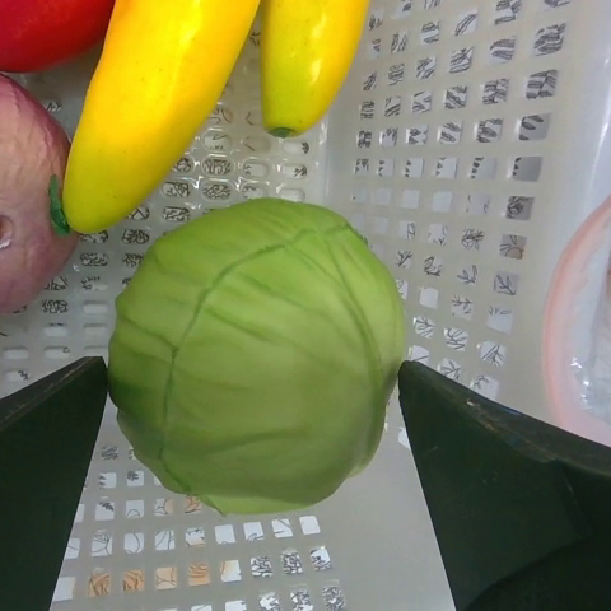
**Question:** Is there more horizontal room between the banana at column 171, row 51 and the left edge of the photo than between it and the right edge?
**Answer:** no

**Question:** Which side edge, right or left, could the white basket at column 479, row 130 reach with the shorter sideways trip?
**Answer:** right

